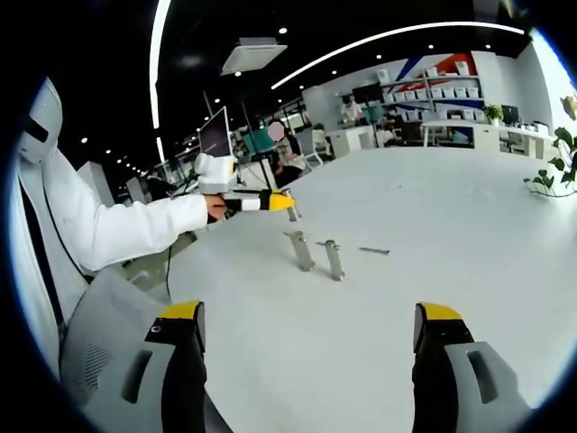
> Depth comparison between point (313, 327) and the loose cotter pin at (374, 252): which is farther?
The loose cotter pin at (374, 252) is further.
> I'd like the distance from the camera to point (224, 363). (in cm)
Close to 17.7 cm.
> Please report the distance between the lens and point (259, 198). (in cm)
Point (259, 198) sits about 33.8 cm away.
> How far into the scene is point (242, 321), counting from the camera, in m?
It's 0.238 m away.
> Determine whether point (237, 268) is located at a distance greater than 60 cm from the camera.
no
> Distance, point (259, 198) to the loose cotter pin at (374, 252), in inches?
8.6 in
